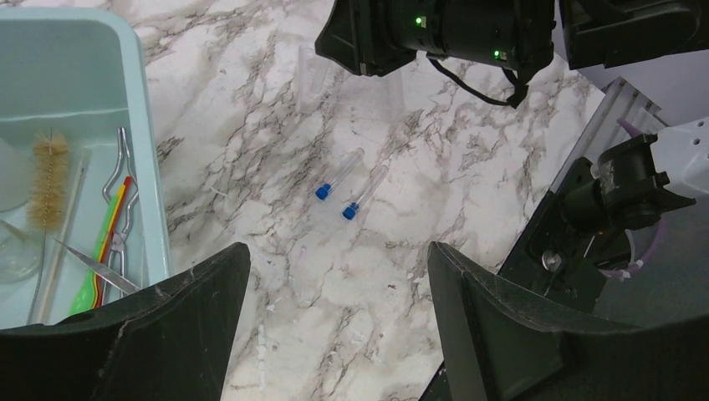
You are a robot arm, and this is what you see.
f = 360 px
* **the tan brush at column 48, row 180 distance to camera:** 33.3 cm
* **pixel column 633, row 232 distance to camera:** 51.9 cm
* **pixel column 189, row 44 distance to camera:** 44.3 cm
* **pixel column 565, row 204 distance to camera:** 48.4 cm
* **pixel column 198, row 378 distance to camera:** 9.8 cm
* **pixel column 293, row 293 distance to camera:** 37.3 cm
